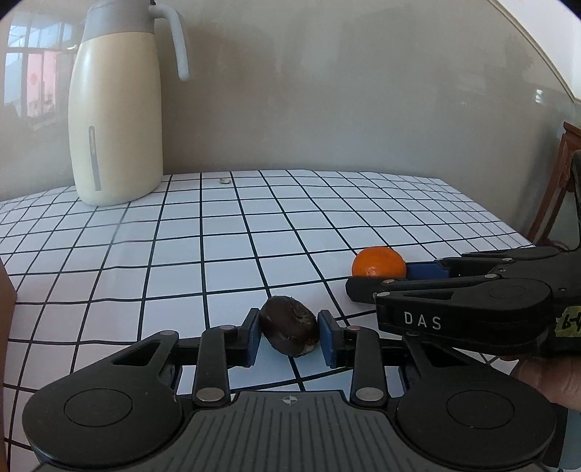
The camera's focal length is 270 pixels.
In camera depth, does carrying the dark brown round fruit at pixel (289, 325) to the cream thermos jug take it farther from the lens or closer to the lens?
farther
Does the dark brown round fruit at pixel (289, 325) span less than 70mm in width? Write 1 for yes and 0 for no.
1
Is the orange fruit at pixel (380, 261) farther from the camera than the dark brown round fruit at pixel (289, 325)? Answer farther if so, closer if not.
farther
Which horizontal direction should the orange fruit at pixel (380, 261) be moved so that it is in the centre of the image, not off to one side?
left
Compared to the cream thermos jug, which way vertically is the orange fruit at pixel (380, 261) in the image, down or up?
down
